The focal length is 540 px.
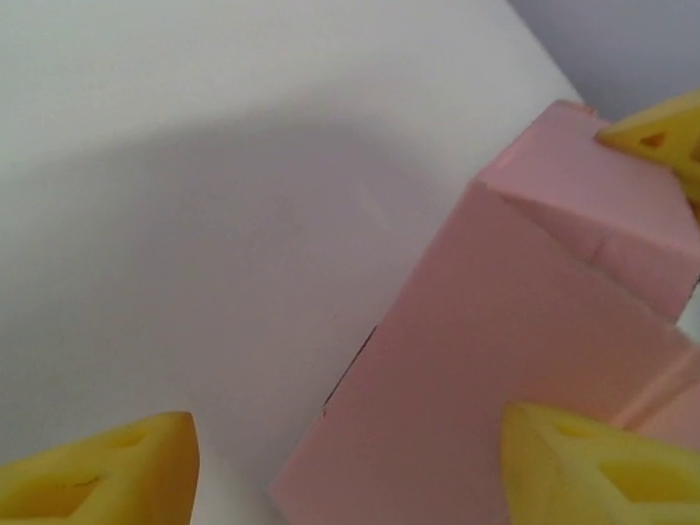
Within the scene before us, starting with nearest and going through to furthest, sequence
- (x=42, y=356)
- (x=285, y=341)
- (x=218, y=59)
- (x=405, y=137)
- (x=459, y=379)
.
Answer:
(x=459, y=379)
(x=42, y=356)
(x=285, y=341)
(x=218, y=59)
(x=405, y=137)

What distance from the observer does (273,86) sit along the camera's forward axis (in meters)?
0.255

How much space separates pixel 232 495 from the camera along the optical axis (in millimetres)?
158

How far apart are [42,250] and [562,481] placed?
0.145m

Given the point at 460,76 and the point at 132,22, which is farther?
the point at 460,76

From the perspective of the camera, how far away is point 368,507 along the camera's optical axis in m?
0.125

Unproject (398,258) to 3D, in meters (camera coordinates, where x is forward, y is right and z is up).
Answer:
(0.257, 0.023, 0.002)

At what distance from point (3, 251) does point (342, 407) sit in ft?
0.339

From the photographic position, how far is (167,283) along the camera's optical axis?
173mm

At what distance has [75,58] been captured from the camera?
0.188 m

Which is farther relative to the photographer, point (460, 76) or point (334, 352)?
point (460, 76)

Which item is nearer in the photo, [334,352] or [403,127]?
[334,352]

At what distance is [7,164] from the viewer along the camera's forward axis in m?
0.156

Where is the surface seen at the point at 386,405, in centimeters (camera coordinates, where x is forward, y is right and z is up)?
(11.3, 0.7, -2.9)

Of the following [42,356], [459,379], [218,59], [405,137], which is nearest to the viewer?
[459,379]

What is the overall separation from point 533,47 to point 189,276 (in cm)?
52.8

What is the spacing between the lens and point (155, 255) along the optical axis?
0.175 meters

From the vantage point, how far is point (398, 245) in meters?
0.262

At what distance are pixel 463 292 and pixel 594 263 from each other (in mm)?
22

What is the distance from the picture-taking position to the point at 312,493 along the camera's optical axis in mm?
135

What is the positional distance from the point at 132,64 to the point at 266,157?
64mm

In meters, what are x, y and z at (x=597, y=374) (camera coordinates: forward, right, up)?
(0.089, 0.040, -0.018)

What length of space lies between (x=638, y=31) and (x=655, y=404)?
59.1cm
